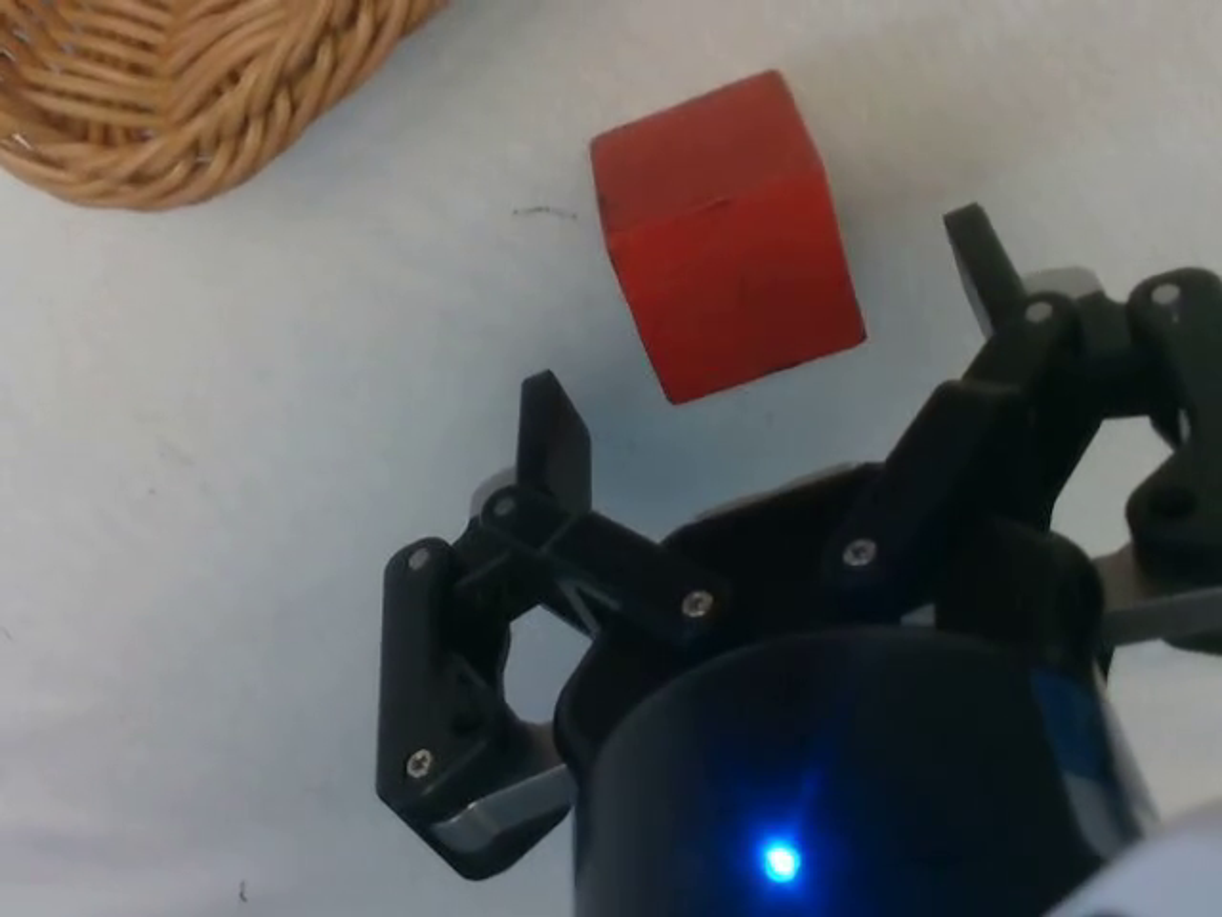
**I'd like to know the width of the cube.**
The physical width of the cube comes out to 0.047 m.

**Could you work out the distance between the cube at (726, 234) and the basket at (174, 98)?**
The segment joining the cube and the basket has a length of 0.110 m.

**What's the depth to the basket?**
The scene depth at the basket is 0.214 m.

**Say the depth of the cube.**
From where the picture was taken, the cube is about 0.246 m away.

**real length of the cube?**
Measured along its longest side, the cube is about 0.067 m.

